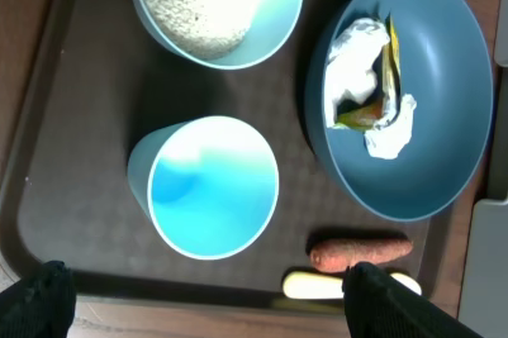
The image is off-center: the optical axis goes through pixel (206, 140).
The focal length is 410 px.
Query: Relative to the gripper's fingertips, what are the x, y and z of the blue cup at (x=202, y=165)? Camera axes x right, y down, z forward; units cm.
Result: (-0.3, -1.6, 19.9)
